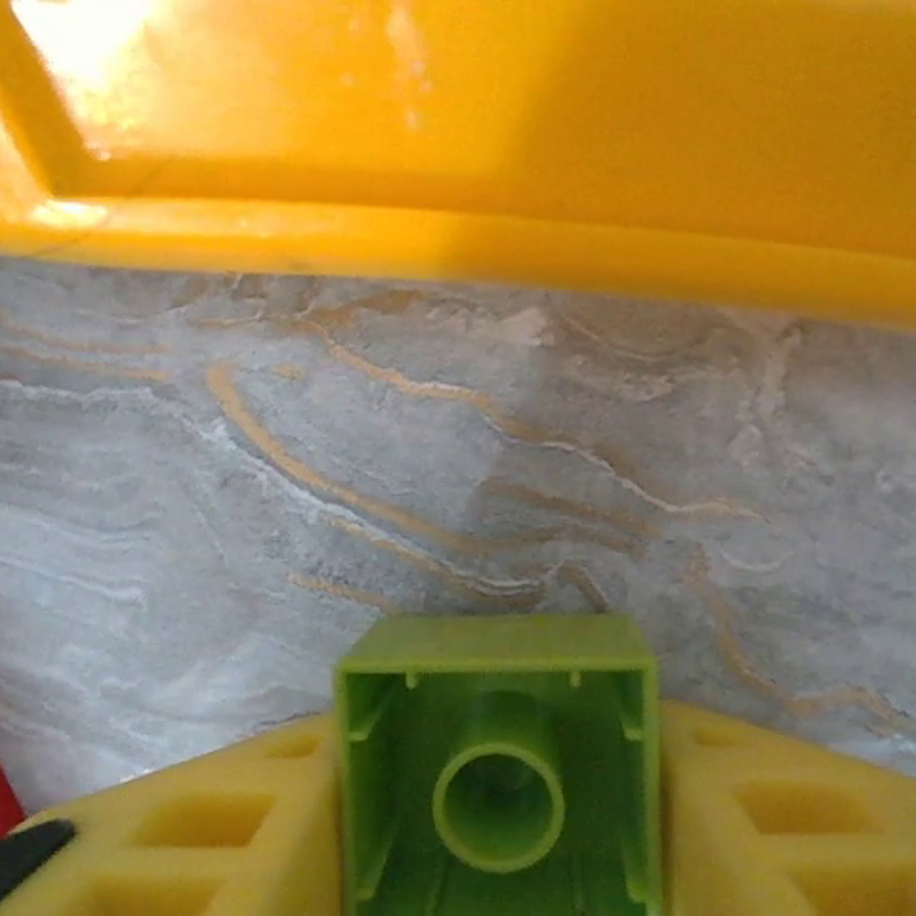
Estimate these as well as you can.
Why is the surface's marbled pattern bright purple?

The marbled surface isn't purple; it is grey with white and tan veins.

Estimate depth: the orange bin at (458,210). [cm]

It's 6 centimeters away.

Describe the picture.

Yellow gripper fingers hold a hollow green plastic block over a grey marbled surface, with a glossy orange-yellow plastic object at the top.

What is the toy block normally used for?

Building and stacking in play

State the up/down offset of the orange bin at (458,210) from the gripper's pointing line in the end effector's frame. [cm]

It's 6 centimeters up.

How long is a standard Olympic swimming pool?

An Olympic swimming pool is 50 metres long.

